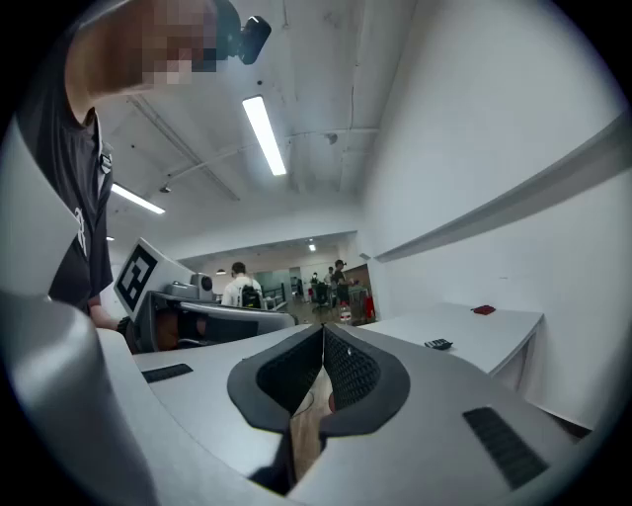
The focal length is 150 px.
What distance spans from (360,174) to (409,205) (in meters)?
1.314

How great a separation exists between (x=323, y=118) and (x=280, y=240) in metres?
1.902

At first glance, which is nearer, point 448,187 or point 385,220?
point 448,187

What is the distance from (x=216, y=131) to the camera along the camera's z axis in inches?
46.22

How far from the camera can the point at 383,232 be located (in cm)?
179.1

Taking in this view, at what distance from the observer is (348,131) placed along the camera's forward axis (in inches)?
53.72

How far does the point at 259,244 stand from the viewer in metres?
2.543

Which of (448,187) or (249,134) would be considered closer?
(448,187)

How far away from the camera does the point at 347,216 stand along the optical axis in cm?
256.3

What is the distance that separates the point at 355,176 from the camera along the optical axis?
2.250 m

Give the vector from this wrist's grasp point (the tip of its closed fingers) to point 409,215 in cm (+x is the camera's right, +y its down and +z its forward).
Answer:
(77.6, -36.1, 104.6)

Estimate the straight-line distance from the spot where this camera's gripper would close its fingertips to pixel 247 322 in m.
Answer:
0.059

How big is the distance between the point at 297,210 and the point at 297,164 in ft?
2.731

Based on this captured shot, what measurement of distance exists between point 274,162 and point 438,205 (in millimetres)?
1602

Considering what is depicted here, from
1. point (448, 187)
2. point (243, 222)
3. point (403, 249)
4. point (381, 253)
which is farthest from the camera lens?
point (243, 222)

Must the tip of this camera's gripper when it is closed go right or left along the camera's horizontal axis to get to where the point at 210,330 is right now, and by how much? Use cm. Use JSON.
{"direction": "left", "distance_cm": 8.8}

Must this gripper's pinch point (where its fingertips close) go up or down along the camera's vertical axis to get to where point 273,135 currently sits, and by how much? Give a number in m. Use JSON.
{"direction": "up", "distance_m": 1.120}

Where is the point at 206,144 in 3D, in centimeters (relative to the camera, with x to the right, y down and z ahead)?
(-132.9, -126.3, 128.3)

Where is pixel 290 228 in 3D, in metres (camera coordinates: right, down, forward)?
(-0.503, -0.403, 2.562)

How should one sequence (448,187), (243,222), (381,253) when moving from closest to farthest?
(448,187) → (381,253) → (243,222)

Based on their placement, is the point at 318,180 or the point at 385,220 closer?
the point at 385,220

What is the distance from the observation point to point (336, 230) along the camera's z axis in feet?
8.303

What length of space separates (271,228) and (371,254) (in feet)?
5.913

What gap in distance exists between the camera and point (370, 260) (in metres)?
2.481

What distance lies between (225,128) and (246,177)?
1.006 meters

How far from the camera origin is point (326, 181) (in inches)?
97.08

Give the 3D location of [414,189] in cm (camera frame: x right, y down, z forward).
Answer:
(72.8, -48.2, 98.8)
